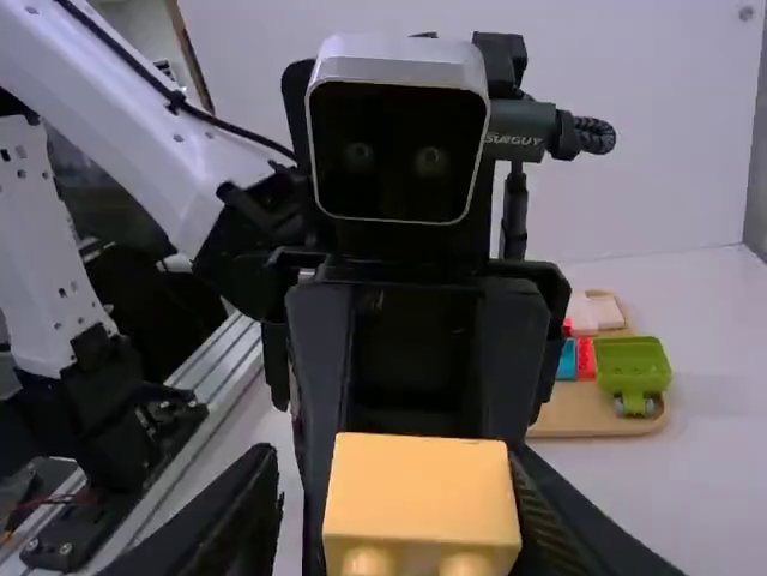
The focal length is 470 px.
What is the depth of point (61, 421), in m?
0.41
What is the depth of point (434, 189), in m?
0.12
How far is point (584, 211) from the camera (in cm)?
71.2
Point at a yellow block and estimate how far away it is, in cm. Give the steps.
Location: (420, 507)
Edge pixels: (326, 504), (514, 504)
Size in the image = 514 − 326 = 188 px
Actual size ≈ 3.2 cm
Distance = focal length × actual size ÷ size in the image = 470 × 3.2 ÷ 188 = 8.0 cm
